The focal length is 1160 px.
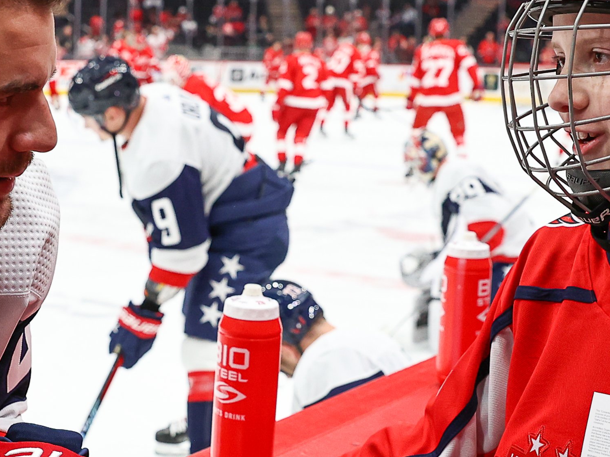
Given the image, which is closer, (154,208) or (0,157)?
(0,157)

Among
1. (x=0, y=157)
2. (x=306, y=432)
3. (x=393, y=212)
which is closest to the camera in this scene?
(x=0, y=157)

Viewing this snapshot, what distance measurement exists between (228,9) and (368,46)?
7709 millimetres

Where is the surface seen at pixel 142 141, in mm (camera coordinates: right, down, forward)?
(-520, -280, 3717)

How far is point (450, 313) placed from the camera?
7.72ft

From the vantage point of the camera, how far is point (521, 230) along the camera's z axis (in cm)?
443

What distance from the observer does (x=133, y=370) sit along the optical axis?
4.54 metres

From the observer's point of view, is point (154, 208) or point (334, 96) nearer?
point (154, 208)

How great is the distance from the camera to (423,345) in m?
5.40

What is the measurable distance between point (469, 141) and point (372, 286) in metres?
7.17

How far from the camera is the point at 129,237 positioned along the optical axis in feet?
23.9

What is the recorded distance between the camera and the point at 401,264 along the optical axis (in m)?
5.48

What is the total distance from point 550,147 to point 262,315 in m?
3.58

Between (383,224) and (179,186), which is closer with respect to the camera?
(179,186)

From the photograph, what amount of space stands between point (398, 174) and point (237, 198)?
23.1 feet

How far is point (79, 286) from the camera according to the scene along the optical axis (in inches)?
228

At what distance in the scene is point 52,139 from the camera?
1.11 meters

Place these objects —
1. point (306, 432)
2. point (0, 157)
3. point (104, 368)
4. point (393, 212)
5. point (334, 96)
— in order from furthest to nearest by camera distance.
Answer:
point (334, 96) → point (393, 212) → point (104, 368) → point (306, 432) → point (0, 157)

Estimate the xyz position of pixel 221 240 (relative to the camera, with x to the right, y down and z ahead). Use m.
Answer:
(-0.28, 0.04, 3.97)

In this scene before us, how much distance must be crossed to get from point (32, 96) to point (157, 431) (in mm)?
2968

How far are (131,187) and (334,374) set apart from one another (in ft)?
4.20

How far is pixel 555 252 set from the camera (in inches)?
52.5

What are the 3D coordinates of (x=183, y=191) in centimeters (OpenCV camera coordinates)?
(-39, -12, 372)
